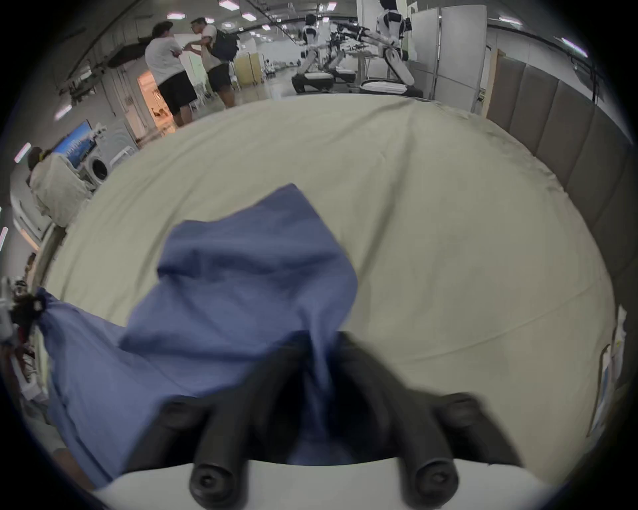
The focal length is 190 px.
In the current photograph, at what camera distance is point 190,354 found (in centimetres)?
8.3

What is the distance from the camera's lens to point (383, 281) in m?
0.122

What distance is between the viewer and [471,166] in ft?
0.668

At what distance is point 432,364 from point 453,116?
67.3 centimetres

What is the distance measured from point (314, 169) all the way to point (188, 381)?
21.9 centimetres

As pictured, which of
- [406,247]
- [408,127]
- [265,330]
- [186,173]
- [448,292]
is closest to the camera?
[265,330]

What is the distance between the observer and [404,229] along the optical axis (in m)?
0.145

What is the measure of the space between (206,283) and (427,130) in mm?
415

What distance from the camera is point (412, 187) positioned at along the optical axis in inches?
6.87

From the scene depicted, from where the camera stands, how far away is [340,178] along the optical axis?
0.611 ft

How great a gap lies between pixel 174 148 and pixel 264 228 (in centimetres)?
49.3

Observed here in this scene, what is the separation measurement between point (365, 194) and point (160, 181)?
1.177 feet

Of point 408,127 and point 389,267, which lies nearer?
point 389,267

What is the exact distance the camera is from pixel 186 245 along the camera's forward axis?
11.2cm

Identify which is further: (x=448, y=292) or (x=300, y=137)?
(x=300, y=137)

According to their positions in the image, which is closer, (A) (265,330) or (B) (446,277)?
(A) (265,330)

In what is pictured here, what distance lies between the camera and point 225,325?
0.092 metres

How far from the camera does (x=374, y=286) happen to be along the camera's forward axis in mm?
121

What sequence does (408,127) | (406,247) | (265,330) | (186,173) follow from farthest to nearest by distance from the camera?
(408,127), (186,173), (406,247), (265,330)

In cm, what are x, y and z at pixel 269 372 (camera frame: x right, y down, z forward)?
(-2.0, 4.8, 6.7)

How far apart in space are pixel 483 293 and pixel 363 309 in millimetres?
100

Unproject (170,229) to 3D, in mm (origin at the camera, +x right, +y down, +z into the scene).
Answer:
(-168, -29, 171)

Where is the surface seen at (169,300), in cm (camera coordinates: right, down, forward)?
(-9.8, 3.0, 9.7)
